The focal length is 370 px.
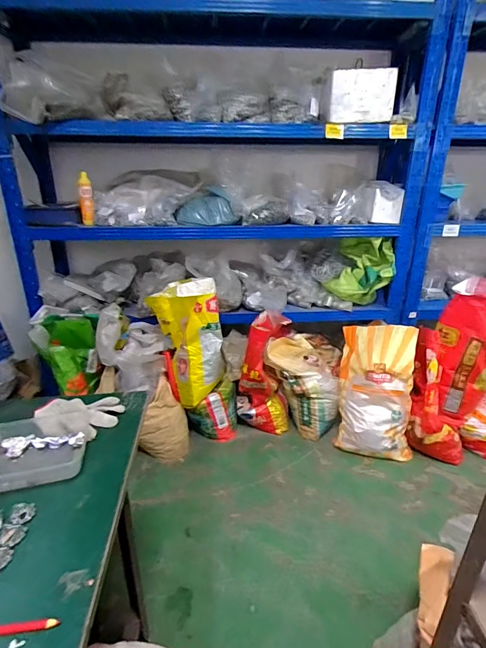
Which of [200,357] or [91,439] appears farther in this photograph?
[200,357]

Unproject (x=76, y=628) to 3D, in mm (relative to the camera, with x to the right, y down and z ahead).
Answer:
(-212, 387, 465)

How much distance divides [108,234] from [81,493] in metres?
1.234

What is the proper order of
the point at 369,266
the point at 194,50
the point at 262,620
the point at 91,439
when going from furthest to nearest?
1. the point at 369,266
2. the point at 194,50
3. the point at 262,620
4. the point at 91,439

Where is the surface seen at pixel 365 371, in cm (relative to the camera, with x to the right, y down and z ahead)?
(59.7, 22.8, 177.4)

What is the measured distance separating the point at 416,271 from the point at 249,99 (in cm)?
119.7

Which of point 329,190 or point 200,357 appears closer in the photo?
point 200,357

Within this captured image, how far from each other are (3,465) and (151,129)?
1.391m

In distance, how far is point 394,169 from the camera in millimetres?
2027

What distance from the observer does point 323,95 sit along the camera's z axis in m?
1.618

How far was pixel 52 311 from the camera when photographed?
1.812 metres

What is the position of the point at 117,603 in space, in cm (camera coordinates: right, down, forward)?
(-39.3, 87.4, 114.5)

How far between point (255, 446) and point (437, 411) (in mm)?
889

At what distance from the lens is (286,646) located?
1.086 meters

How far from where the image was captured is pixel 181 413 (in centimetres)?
177.1

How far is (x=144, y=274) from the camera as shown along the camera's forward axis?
1.902m

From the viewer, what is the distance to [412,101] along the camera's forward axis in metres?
1.705

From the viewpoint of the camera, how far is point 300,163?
195.9 centimetres

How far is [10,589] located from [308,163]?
2025 mm

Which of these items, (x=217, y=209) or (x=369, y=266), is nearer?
(x=217, y=209)

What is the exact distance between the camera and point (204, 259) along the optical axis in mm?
1864

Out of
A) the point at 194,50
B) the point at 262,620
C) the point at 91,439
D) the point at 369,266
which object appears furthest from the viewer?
the point at 369,266

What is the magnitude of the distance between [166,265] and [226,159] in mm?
600
